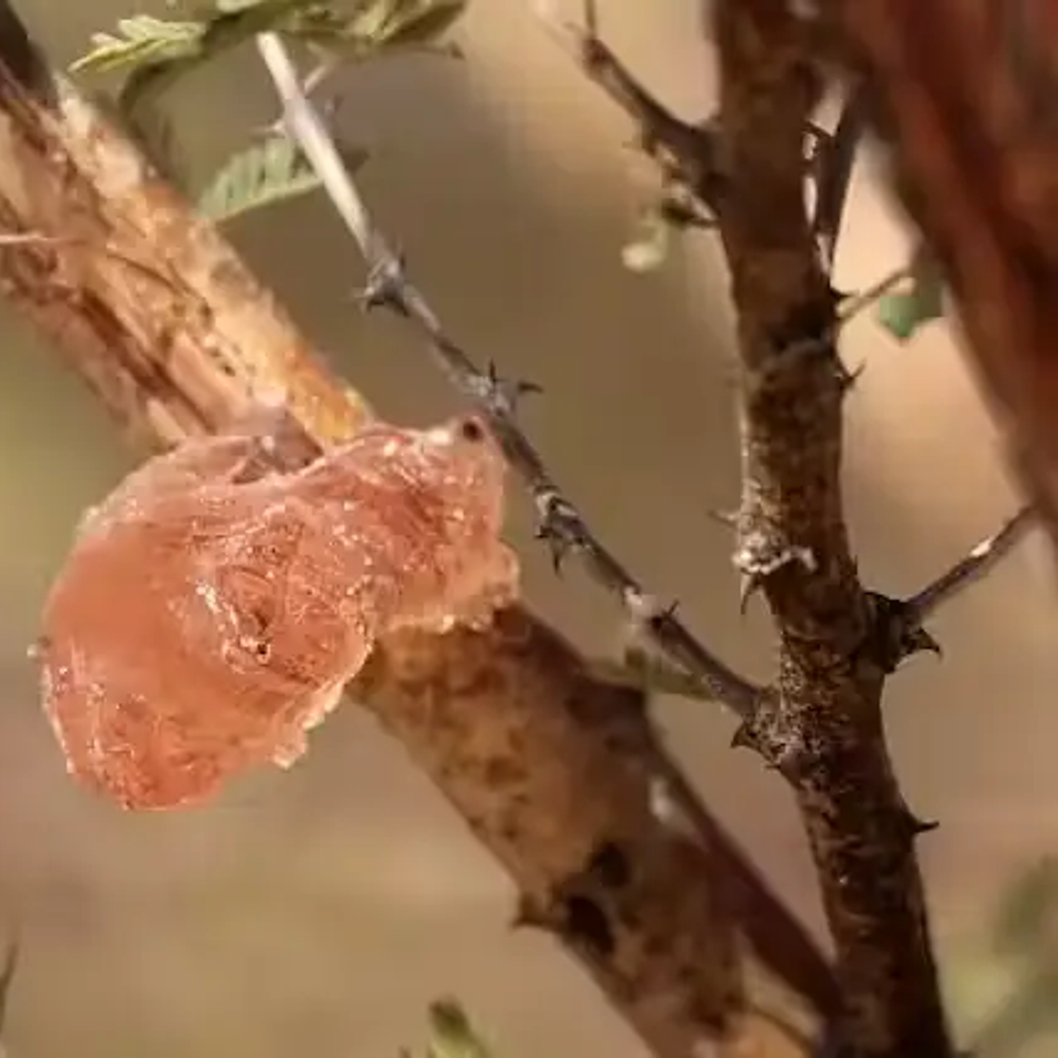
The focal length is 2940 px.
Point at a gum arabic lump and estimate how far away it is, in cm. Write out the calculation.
Position in the image: (253, 600)
Endpoints: (50, 719), (496, 452)
Apparent size = √((496 - 50)² + (719 - 452)²) = 520 px
True size ≈ 5.2 cm
Depth = focal length · true size / apparent size = 2940 · 5.2 / 520 = 29.4 cm
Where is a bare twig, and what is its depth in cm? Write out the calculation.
Position in the image: (491, 397)
Endpoints: (258, 40), (739, 714)
Apparent size = √((739 - 258)² + (714 - 40)²) = 828 px
True size ≈ 8.1 cm
Depth = focal length · true size / apparent size = 2940 · 8.1 / 828 = 28.8 cm
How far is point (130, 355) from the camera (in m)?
0.326
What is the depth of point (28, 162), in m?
0.318
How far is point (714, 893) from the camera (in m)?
0.334
